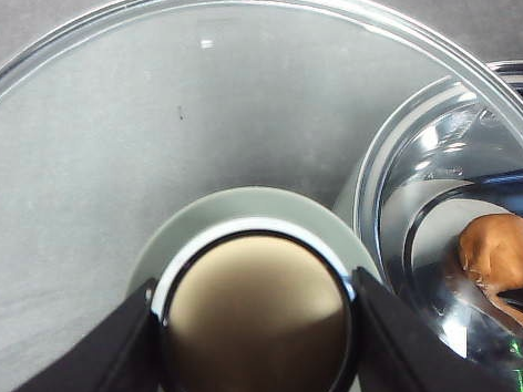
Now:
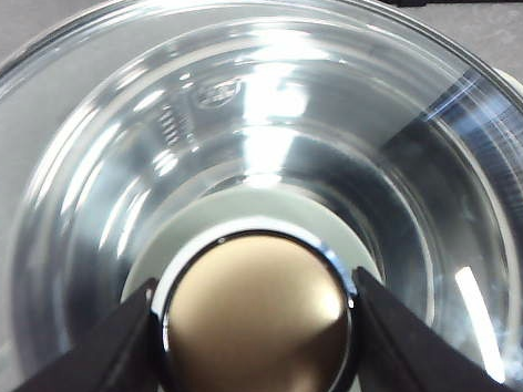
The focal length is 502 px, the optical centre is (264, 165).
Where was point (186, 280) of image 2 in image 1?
moved
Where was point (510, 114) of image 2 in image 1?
out of view
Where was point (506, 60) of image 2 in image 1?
out of view
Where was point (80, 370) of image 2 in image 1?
on the gripper
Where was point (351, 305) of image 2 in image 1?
moved
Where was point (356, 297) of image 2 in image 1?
on the gripper
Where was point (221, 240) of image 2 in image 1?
moved
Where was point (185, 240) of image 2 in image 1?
moved
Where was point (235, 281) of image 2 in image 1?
moved
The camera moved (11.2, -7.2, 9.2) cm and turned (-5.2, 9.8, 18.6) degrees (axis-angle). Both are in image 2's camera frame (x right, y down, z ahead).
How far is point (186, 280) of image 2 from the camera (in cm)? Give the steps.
Match in image 1: it moved, so can't triangulate
Estimated depth ≈ 10.9 cm
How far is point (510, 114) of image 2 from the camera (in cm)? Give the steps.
Match in image 1: out of view, so can't triangulate
Estimated depth ≈ 18.9 cm
